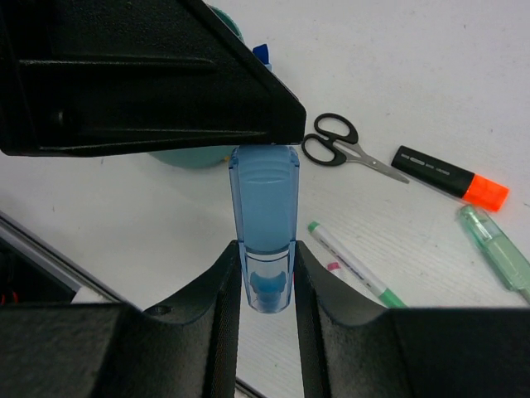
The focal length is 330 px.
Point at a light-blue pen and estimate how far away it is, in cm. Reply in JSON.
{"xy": [262, 199], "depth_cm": 12.2}
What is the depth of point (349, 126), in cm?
34.9
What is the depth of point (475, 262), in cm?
29.8
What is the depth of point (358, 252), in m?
0.317
